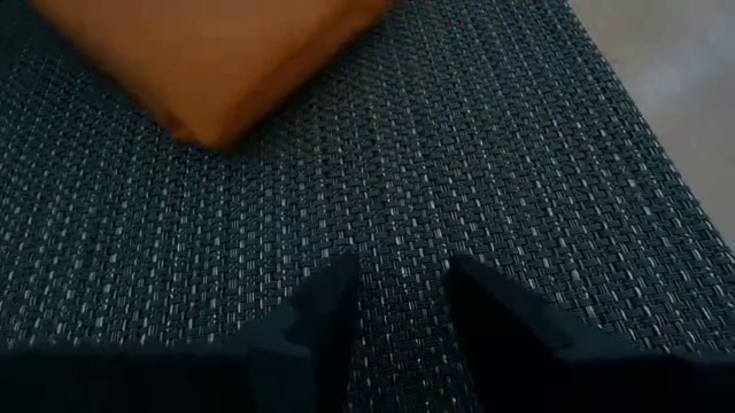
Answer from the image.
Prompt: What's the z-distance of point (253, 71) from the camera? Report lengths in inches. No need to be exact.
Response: Roughly 5 inches.

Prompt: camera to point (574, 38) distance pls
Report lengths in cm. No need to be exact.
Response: About 14 centimeters.

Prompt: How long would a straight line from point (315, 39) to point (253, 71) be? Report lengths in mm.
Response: roughly 25 millimeters

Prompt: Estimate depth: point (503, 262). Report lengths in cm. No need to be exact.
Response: 11 centimeters.

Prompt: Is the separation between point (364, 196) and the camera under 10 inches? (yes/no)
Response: Yes

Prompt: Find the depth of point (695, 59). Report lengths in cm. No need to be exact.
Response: It's 13 centimeters away.

